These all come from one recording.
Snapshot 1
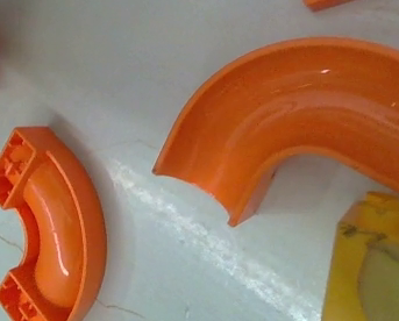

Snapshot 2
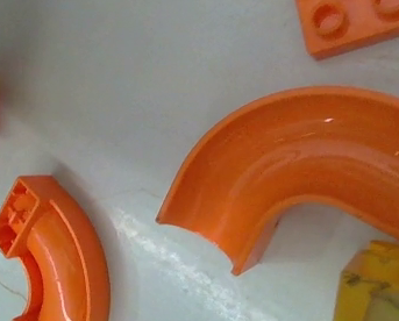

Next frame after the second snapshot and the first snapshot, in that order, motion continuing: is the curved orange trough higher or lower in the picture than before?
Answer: higher
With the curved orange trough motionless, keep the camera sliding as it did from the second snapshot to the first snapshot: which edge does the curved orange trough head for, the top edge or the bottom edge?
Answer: the top edge
